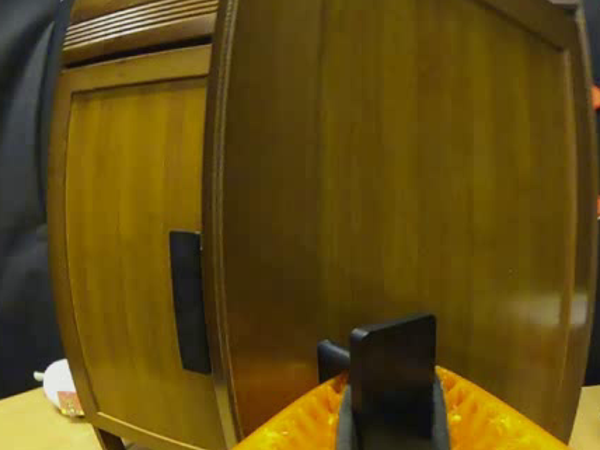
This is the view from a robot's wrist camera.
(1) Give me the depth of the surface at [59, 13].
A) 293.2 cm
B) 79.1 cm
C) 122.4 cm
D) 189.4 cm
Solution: C) 122.4 cm
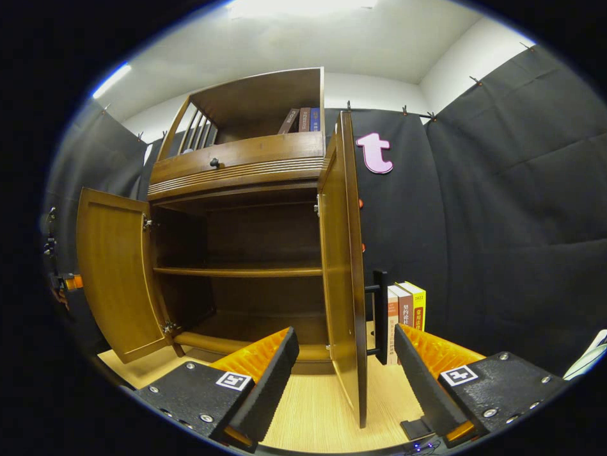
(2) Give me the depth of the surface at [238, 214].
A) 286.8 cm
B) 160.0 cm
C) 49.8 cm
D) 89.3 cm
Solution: D) 89.3 cm
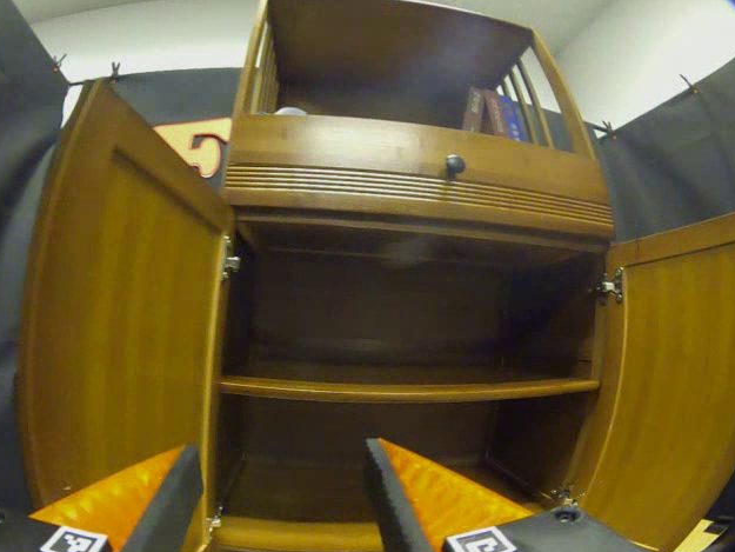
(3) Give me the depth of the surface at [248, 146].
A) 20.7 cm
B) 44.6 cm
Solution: B) 44.6 cm
